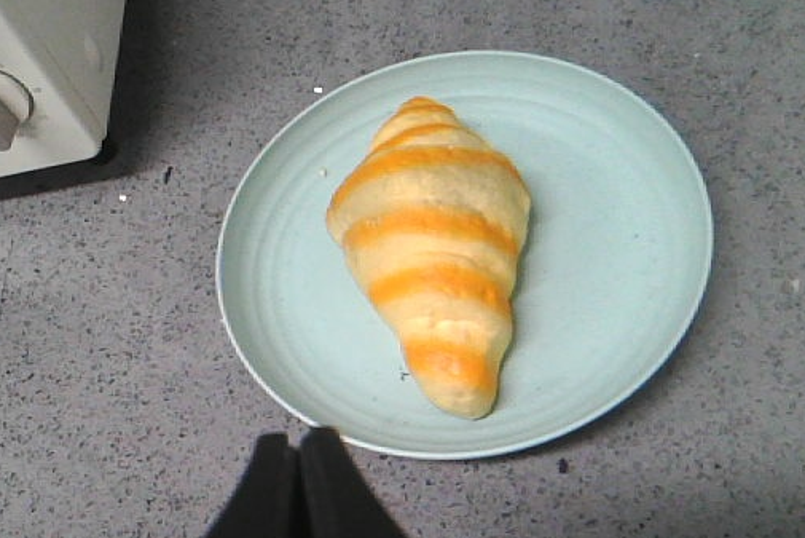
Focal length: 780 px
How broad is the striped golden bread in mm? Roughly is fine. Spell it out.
seventy-four millimetres
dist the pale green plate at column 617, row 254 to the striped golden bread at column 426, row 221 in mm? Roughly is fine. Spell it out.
eighty-four millimetres
